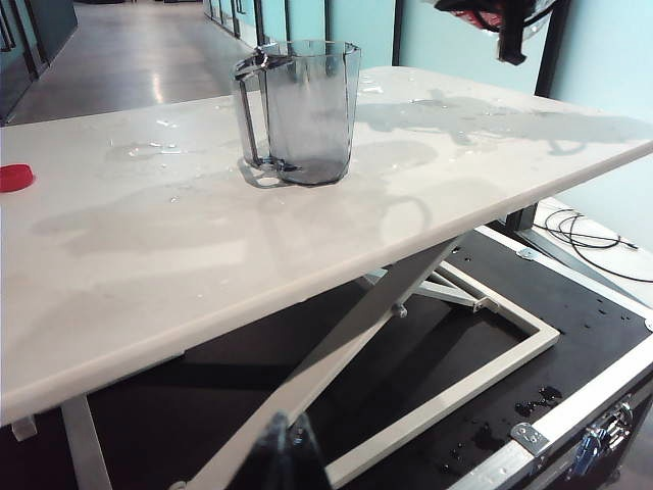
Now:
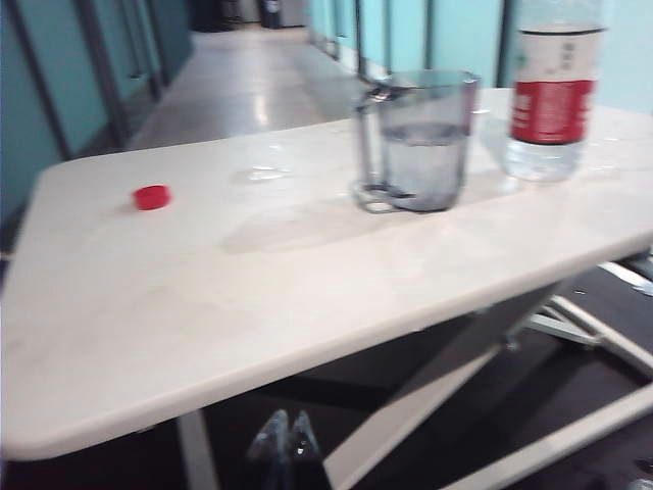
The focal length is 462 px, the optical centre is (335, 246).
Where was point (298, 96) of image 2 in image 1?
[196, 74]
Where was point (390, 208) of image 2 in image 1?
[278, 182]
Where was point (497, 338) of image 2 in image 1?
[390, 305]
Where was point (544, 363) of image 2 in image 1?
[438, 328]
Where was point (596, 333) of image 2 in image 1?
[480, 295]
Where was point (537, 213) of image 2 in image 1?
[419, 183]
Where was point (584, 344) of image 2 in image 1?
[470, 307]
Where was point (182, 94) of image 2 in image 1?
[64, 71]
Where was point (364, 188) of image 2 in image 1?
[252, 162]
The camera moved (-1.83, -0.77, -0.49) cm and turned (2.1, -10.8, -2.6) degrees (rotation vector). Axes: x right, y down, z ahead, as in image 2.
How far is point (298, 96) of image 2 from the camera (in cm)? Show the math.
Match in image 1: (196, 74)
Lens distortion: small
Corrected for the turn = (196, 74) rotated by (-2.1, 10.8, 2.6) degrees = (295, 95)
Parallax in x = 295 − 298 = -3 px, too small to triangulate
Estimated depth ≈ 429.6 cm
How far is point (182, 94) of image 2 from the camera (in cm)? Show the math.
Match in image 1: (64, 71)
Lens distortion: small
Corrected for the turn = (64, 71) rotated by (-2.1, 10.8, 2.6) degrees = (180, 95)
Parallax in x = 180 − 182 = -2 px, too small to triangulate
Estimated depth ≈ 462.3 cm
